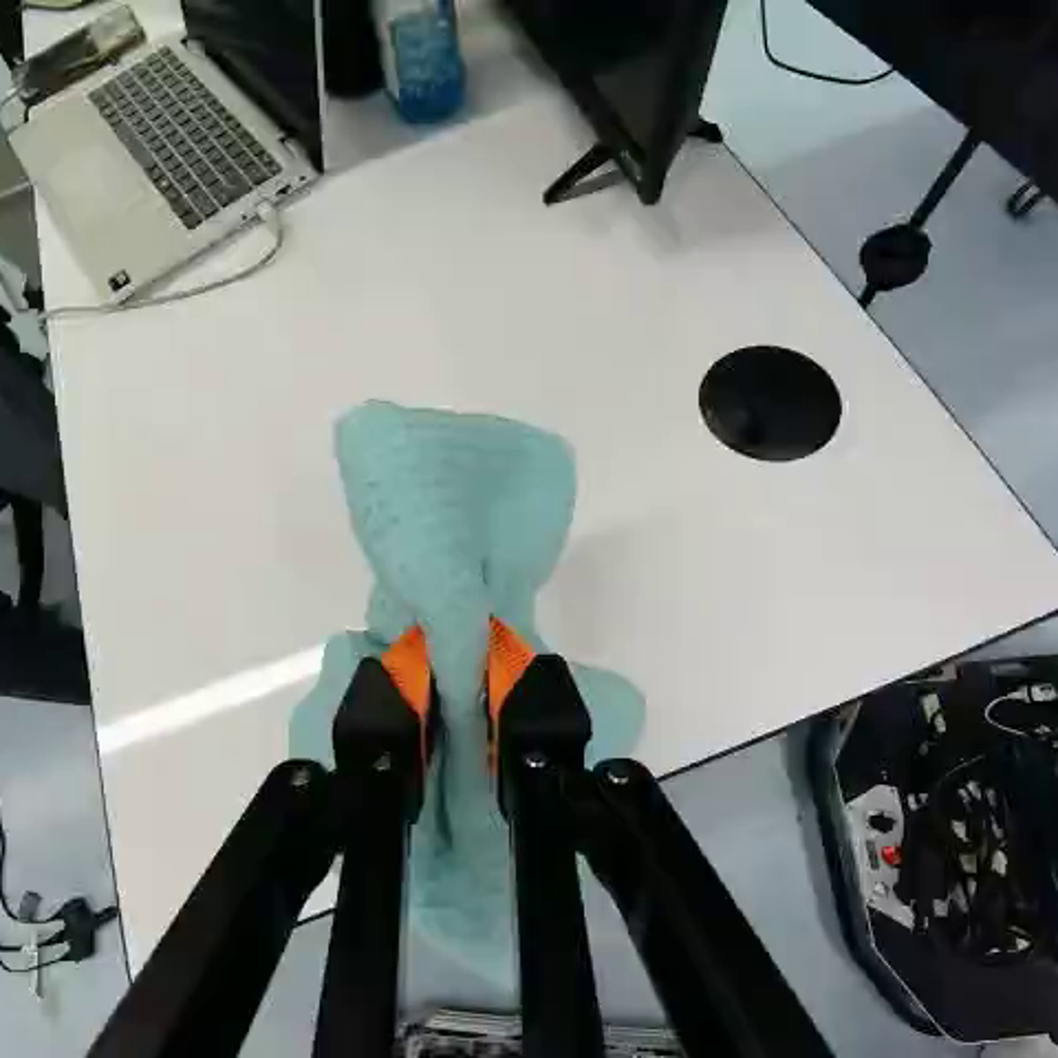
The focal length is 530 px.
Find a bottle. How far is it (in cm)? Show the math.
Pixel: (417, 31)
Edge pixels: (384, 64), (458, 53)
Size in the image = √((458 - 384)² + (64 - 53)²) = 75 px
Real size ≈ 6.5 cm
Depth = focal length × real size / size in the image = 530 × 6.5 / 75 = 45.9 cm
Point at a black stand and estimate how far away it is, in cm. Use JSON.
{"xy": [569, 186], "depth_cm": 42.5}
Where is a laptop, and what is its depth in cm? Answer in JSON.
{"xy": [157, 159], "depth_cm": 51.1}
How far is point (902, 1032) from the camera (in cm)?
80.0
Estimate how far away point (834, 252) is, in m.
1.240
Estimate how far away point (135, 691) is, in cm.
34.4
